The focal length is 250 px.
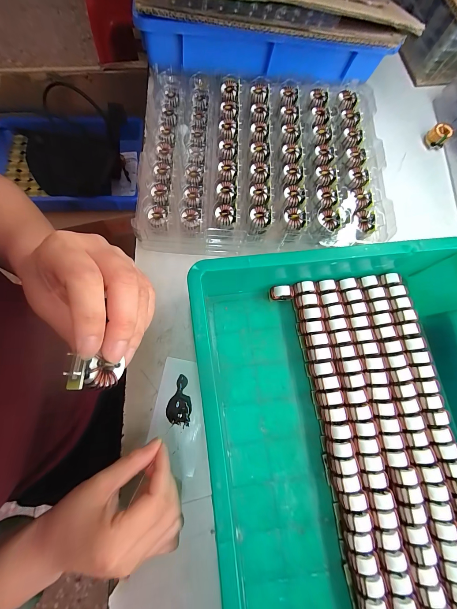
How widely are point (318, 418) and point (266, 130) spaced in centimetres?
35.6

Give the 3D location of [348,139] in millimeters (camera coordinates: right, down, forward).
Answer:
(158, -220, 335)

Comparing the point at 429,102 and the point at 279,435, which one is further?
the point at 429,102

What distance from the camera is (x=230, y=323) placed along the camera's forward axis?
12.11 inches

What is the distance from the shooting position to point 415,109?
44.8 centimetres

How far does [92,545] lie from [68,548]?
0.085 feet

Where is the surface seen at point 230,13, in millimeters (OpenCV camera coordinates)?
(2, -354, 289)

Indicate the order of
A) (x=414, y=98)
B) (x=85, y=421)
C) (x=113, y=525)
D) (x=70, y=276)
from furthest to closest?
1. (x=414, y=98)
2. (x=85, y=421)
3. (x=113, y=525)
4. (x=70, y=276)

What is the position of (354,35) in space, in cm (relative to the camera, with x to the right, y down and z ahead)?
(16.3, -35.1, 32.2)

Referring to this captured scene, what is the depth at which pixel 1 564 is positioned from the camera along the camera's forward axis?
0.641 ft

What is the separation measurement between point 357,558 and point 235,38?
59.5 centimetres

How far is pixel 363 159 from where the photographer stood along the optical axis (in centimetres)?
32.7

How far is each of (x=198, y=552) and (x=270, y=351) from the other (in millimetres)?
207

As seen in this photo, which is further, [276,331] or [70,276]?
[276,331]

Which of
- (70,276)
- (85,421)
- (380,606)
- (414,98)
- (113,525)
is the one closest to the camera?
(70,276)

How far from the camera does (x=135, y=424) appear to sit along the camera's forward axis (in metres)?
0.28

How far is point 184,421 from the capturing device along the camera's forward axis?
0.28 m

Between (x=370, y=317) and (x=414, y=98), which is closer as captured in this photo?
(x=370, y=317)

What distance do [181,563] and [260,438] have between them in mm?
136

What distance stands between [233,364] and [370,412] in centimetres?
14.6

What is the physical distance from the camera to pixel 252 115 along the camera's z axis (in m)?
0.33

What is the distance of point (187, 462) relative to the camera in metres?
0.27

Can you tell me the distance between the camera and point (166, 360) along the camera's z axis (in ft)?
0.96
